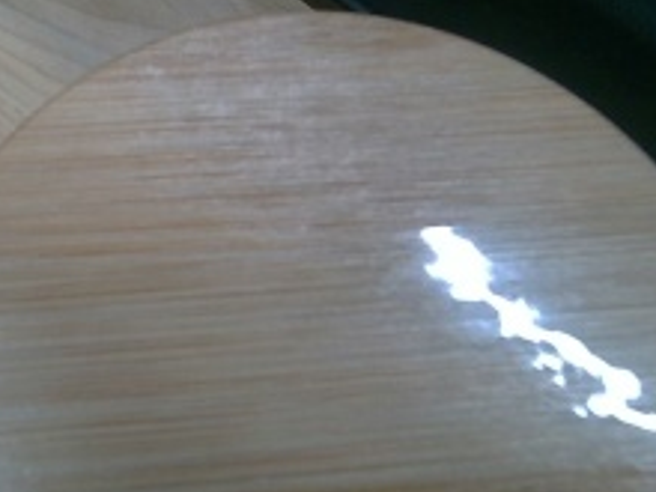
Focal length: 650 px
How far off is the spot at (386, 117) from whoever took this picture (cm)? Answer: 7.6 centimetres
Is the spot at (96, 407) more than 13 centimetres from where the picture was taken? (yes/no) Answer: no
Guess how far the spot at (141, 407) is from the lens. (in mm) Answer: 60 millimetres
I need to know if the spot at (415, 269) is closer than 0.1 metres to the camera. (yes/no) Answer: yes
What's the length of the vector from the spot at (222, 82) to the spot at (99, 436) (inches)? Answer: 1.6 inches
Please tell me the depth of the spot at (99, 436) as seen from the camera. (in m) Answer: 0.059 metres
